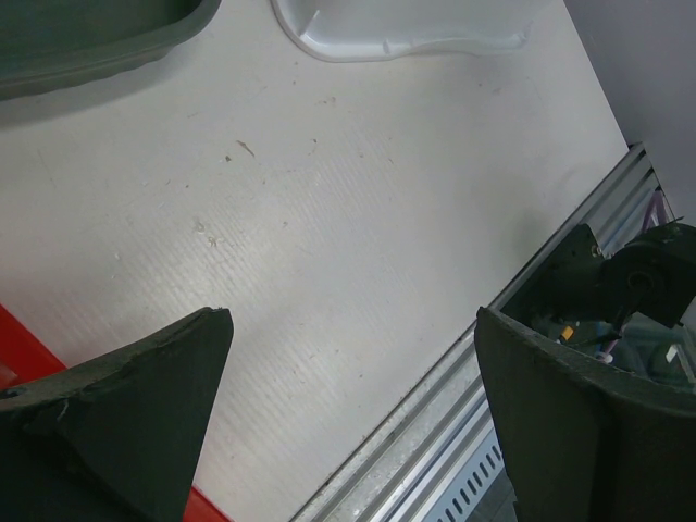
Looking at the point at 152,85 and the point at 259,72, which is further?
the point at 259,72

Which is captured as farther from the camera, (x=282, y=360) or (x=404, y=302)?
(x=404, y=302)

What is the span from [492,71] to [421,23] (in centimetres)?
9.8

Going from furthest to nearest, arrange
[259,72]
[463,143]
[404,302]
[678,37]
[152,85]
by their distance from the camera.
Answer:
[678,37]
[463,143]
[404,302]
[259,72]
[152,85]

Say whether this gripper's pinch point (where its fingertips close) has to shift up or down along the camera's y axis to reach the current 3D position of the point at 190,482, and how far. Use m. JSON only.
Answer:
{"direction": "down", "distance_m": 0.043}

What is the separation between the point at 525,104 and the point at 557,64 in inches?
3.65

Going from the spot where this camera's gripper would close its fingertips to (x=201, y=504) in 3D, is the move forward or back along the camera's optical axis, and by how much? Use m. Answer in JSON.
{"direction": "forward", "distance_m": 0.051}

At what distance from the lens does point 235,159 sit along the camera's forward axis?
30.2 centimetres

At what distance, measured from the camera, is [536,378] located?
98 millimetres

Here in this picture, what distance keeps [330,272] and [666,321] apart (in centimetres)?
28.4

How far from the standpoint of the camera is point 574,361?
9.3 centimetres

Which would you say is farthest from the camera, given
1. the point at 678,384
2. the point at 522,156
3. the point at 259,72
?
the point at 678,384

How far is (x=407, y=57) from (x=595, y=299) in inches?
11.28

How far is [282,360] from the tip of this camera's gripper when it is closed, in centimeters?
17.0

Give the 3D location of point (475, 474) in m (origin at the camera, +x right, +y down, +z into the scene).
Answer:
(0.117, 0.192, 0.388)

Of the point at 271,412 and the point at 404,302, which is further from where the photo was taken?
the point at 404,302

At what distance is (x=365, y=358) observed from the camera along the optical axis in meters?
0.34

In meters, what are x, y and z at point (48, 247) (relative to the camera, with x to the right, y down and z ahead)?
(-0.172, -0.010, 0.241)

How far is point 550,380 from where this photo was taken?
0.09 m

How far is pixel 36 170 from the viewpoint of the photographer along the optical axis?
242 millimetres

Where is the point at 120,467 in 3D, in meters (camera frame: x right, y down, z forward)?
(-0.045, 0.040, 0.083)

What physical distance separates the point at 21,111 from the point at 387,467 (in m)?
0.35

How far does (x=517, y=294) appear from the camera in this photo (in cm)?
43.5

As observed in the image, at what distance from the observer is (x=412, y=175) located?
0.38 m

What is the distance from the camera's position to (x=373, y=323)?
1.134 feet

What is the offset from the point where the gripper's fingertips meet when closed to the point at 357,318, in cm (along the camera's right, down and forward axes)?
(0.7, 2.4, 19.0)

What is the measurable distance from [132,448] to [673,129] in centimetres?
72.1
